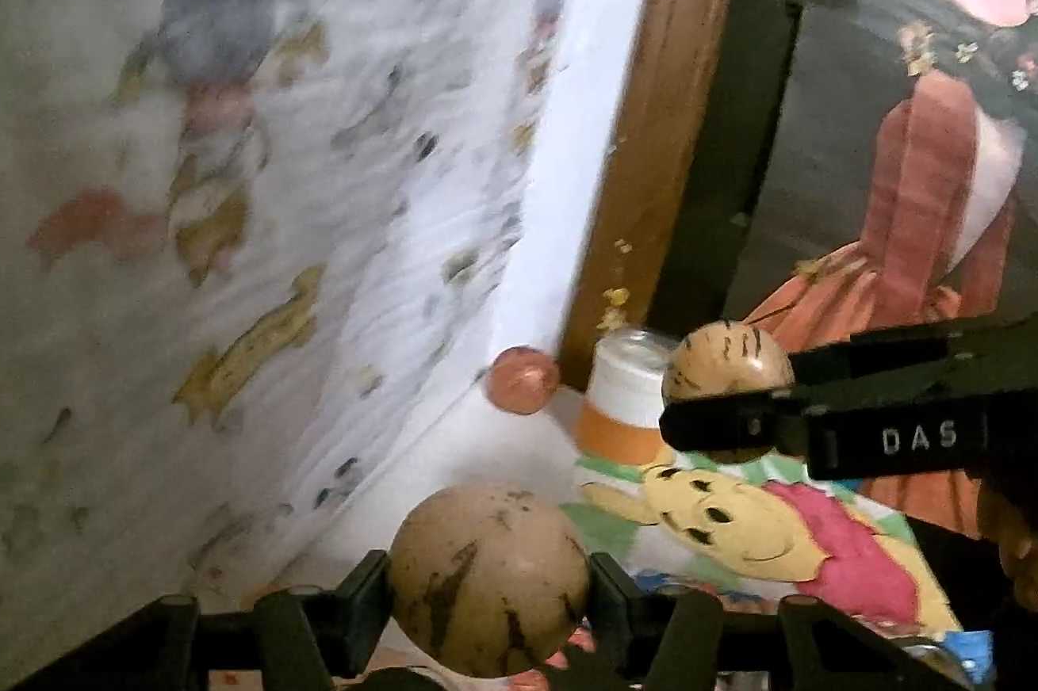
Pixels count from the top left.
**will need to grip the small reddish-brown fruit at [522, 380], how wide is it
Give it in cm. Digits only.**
6.1

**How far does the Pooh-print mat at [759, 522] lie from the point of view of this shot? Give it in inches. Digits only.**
18.3

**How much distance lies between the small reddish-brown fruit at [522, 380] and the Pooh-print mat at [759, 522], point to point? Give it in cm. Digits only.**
24.4

